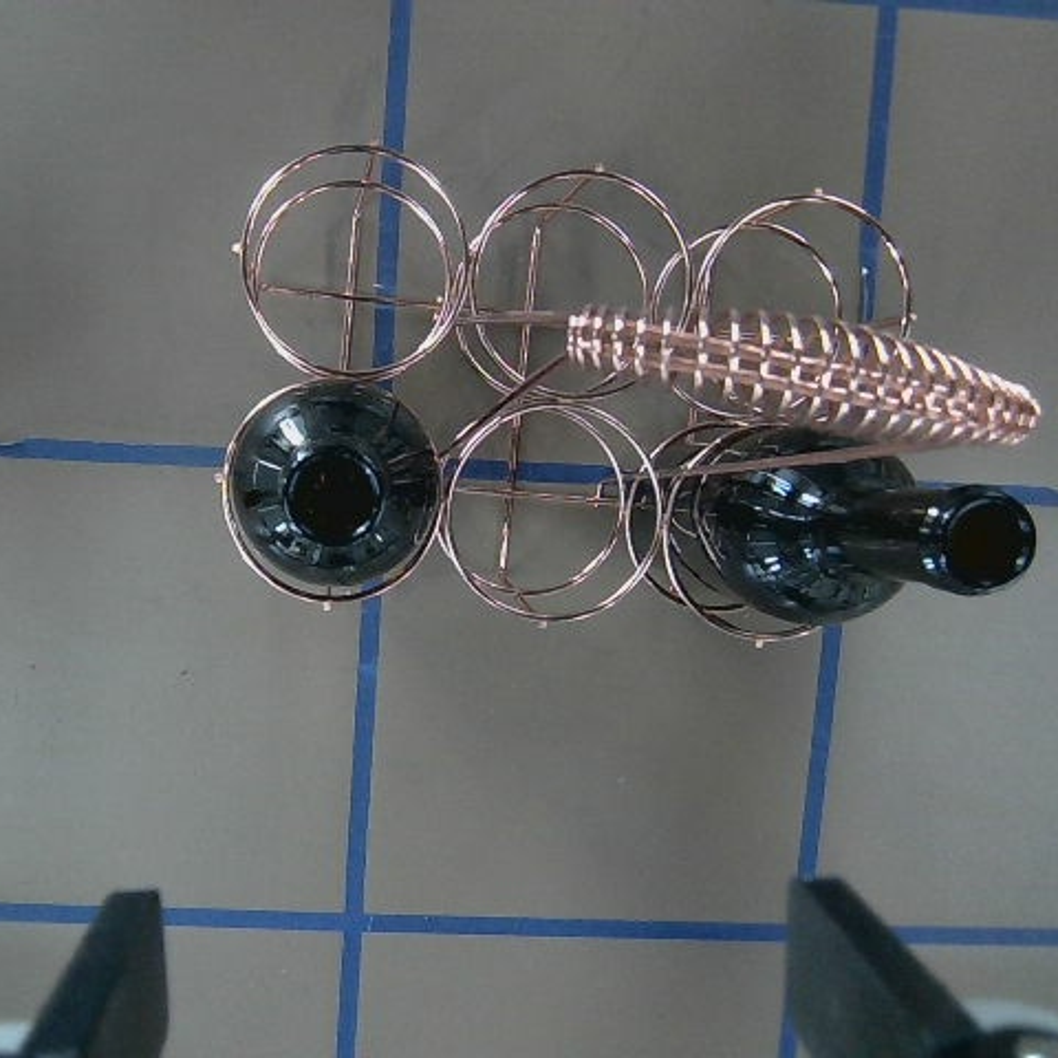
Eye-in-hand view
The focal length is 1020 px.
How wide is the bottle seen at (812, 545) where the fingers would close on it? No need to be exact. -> 5 centimetres
